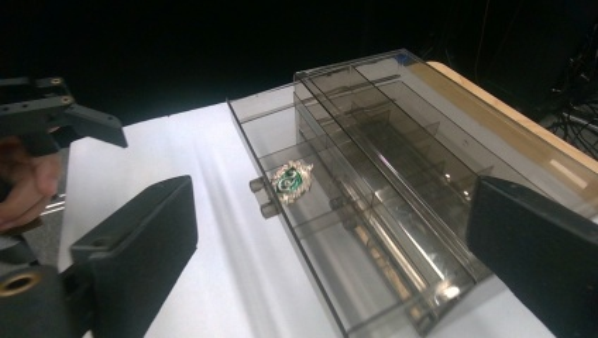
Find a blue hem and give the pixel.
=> I'd need a view that shows the blue hem, and this one doesn't.
need distance the small green-and-silver ornament at (291,180) to the spot at pixel (37,124)
I need it in centimeters.
=> 18.5 cm
How far do you reckon the spot at pixel (150,162) is from the spot at pixel (236,117)? I need it in centimeters.
=> 16.4 cm
How far is the spot at pixel (440,49) from where the picture was taken? I need it in centimeters.
=> 137.4 cm
